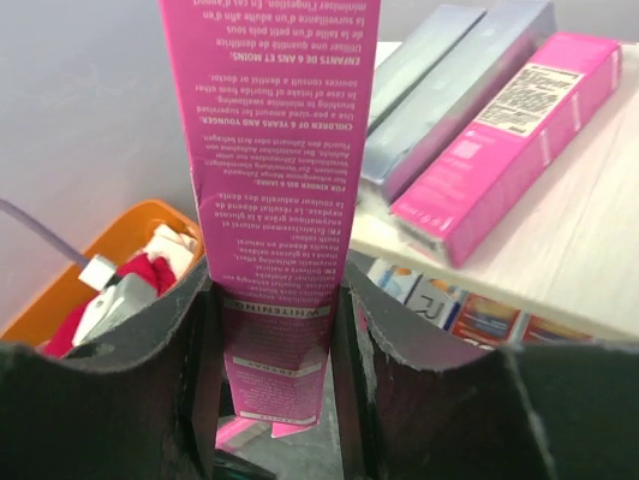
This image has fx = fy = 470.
[request] Planning a pinch grasp on the pink box at column 484, row 172: how wide is it? Round it.
[reply] 2 inches
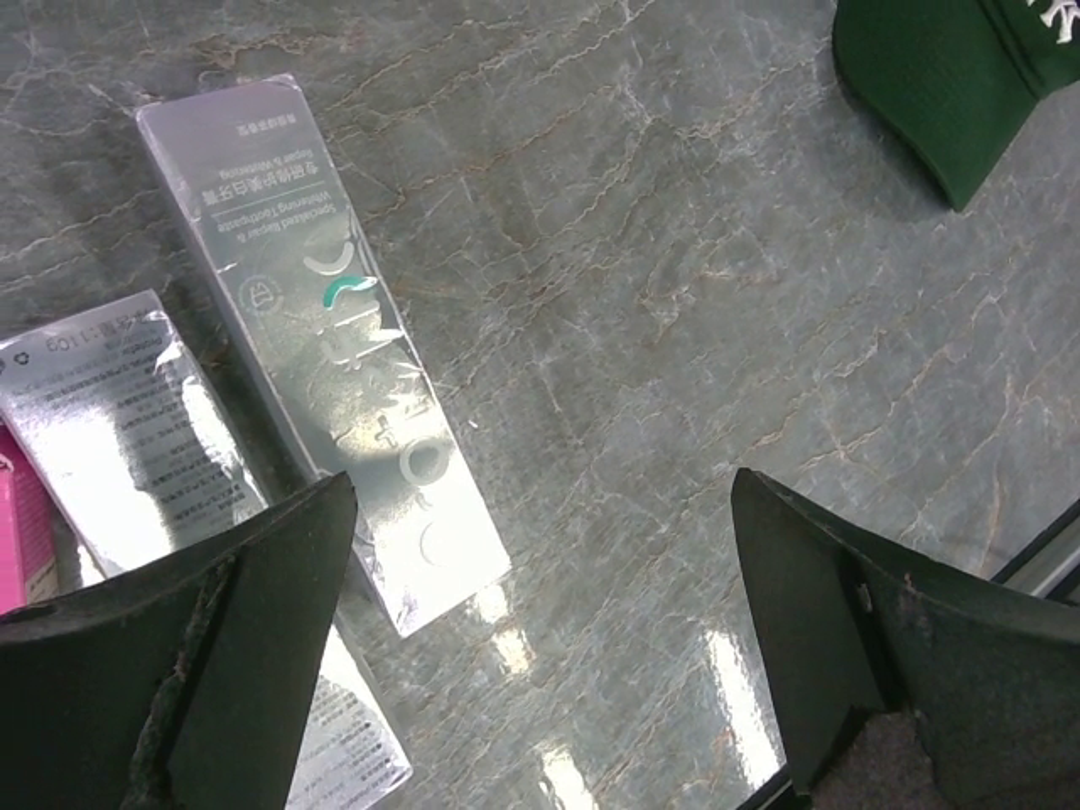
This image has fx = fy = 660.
[request] Planning a pinch grasp on the silver toothpaste box at column 245, row 167: how wide is it? Round it.
[reply] 2 inches
